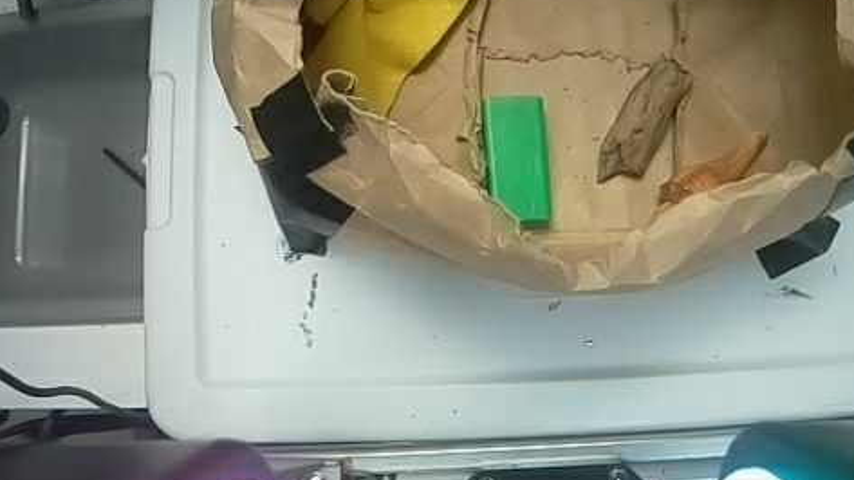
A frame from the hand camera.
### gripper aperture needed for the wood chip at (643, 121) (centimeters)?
roughly 2.3 cm

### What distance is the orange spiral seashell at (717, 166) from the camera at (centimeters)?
Its depth is about 28.4 cm.

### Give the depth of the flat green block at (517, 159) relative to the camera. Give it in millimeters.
Approximately 277 mm.

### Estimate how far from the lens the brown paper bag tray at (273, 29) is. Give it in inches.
Close to 7.2 in.

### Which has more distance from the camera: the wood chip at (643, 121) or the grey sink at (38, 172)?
It's the grey sink.

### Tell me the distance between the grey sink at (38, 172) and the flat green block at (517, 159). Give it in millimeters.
Looks like 315 mm.

